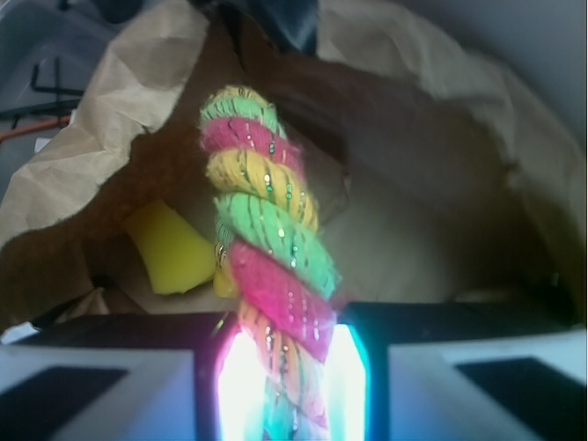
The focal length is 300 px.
In the actual world, the point at (345, 275) is how far from the bag at (442, 230)?
Options: 8 cm | 4 cm
-> 8 cm
What's the distance from my viewpoint to the point at (411, 48)?
Options: 9 cm | 13 cm | 18 cm
-> 9 cm
How far is the point at (155, 299) away from the point at (528, 157)?
Options: 37 cm | 21 cm
-> 21 cm
